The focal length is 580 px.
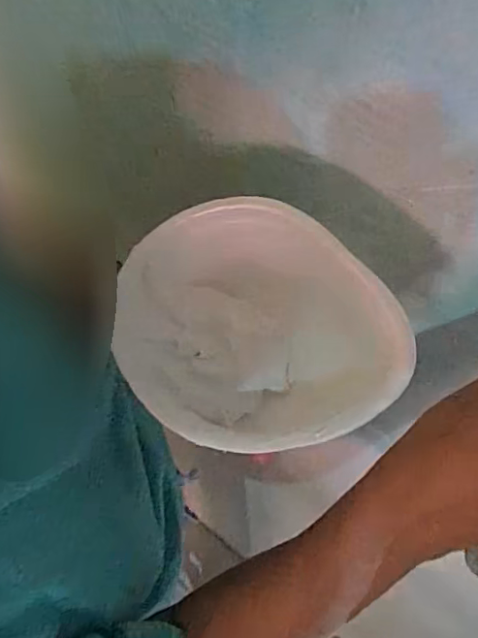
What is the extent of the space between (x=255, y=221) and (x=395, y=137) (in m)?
0.08

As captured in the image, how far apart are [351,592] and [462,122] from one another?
0.21 m

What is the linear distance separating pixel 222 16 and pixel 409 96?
4.39 inches

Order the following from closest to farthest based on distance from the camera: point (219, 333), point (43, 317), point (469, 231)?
point (469, 231) < point (219, 333) < point (43, 317)

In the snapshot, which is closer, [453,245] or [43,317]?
[453,245]

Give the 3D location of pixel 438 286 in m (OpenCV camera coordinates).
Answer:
(0.111, -0.018, 0.320)

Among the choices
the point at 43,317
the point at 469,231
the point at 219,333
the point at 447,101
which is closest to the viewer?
the point at 447,101

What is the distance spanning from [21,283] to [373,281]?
2.210 ft

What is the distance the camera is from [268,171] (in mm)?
353

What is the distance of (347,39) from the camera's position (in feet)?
0.86

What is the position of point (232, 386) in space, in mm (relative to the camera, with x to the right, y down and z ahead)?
(-4, 36, 306)

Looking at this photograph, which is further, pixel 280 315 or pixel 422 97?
pixel 280 315

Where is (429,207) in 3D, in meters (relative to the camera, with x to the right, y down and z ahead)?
(0.096, -0.056, 0.291)

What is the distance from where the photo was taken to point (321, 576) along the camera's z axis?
0.862 ft

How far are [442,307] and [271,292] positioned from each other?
3.87 inches

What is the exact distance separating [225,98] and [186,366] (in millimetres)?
160

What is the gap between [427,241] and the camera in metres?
0.31

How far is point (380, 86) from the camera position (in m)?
0.27

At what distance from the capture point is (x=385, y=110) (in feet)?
0.90

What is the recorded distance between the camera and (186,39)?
1.086ft

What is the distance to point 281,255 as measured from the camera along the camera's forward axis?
0.31 m

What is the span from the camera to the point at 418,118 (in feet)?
0.87
